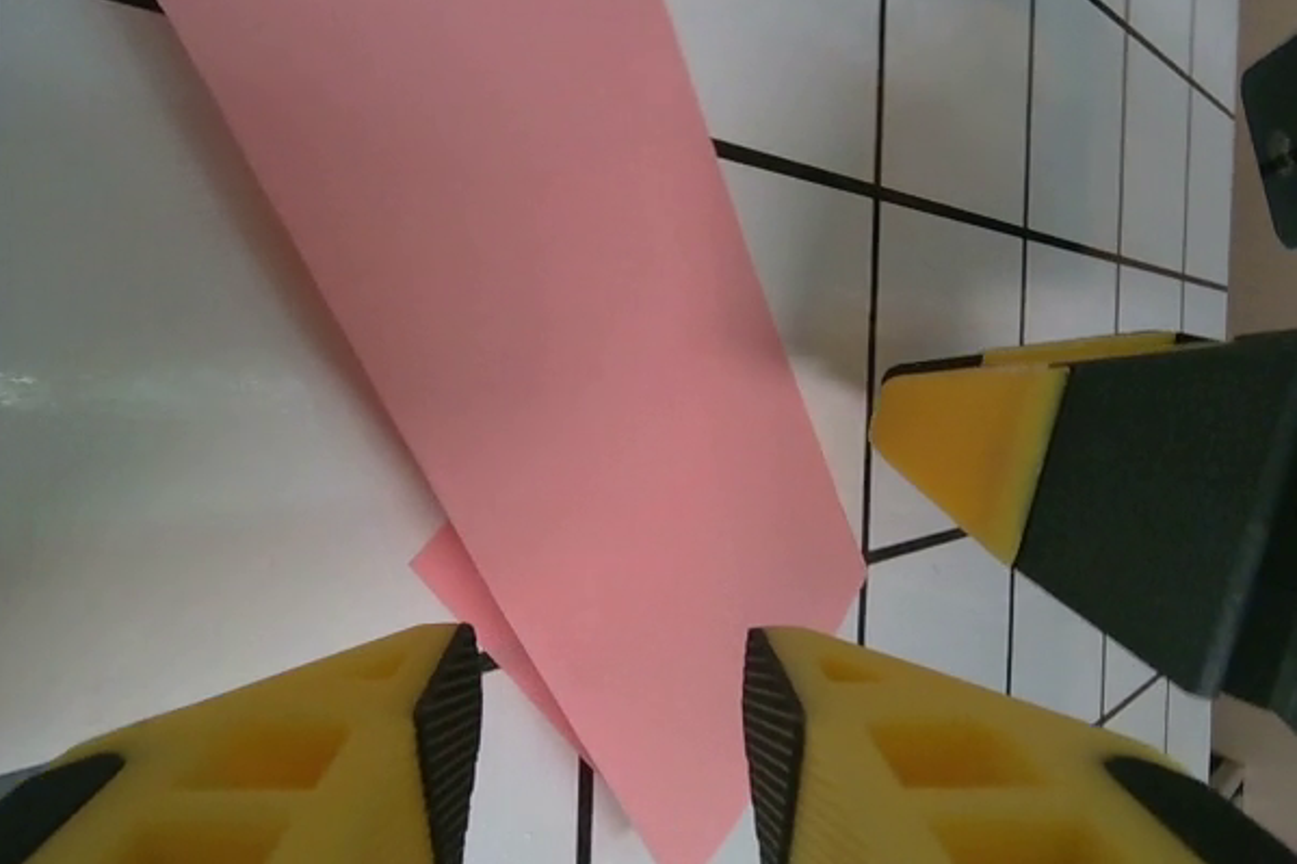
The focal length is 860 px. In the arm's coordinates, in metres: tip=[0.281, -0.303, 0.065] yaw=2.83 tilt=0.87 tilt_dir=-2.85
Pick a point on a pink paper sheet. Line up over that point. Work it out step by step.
Pink paper sheet: pixel (418, 16)
Going straight down, the gripper lands at: (362, 567)
Offset right in the picture ~ 0.008 m
Offset up in the picture ~ 0.087 m
Picture right, in the arm's axes = (cos(yaw), sin(yaw)) = (cos(2.83), sin(2.83)) = (-0.952, 0.307)
Picture up, in the arm's axes = (-sin(yaw), cos(yaw)) = (-0.307, -0.952)
Move = offset right * picture right + offset up * picture up = 0.008 * (-0.952, 0.307) + 0.087 * (-0.307, -0.952) = (-0.034, -0.080) m
Target = tip + move = (0.281, -0.303) + (-0.034, -0.080) = (0.247, -0.383) m
Length of the move = sqrt((-0.034)**2 + (-0.080)**2) = 0.087 m
Already lined up (within 0.02 m)? 0.087 >= 0.02, so no
